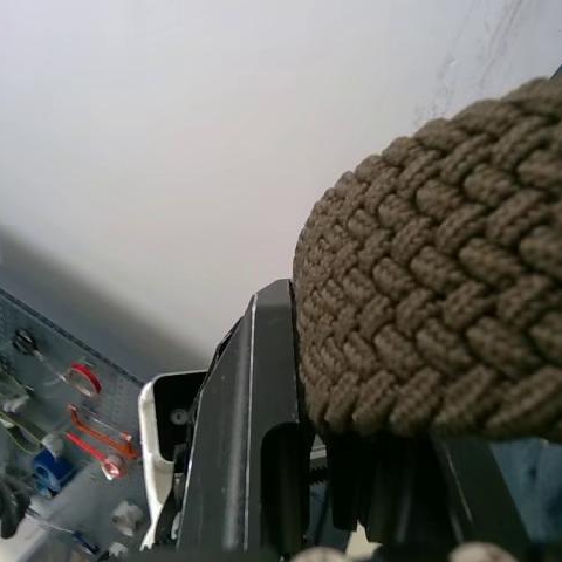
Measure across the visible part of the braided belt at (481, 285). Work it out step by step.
True span ≈ 4.2 cm
Opposite edges: (481, 101), (481, 433)
Span in pixels = 433 − 101 = 332 px
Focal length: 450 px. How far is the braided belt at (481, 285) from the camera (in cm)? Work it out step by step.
Depth = focal length × true span ÷ span in pixels = 450 × 4.2 ÷ 332 = 5.7 cm
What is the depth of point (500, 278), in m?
0.052
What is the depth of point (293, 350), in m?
0.069
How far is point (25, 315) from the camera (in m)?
1.006
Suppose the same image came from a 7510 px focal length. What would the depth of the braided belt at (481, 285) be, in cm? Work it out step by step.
Depth = focal length × true span ÷ span in pixels = 7510 × 4.2 ÷ 332 = 95.0 cm
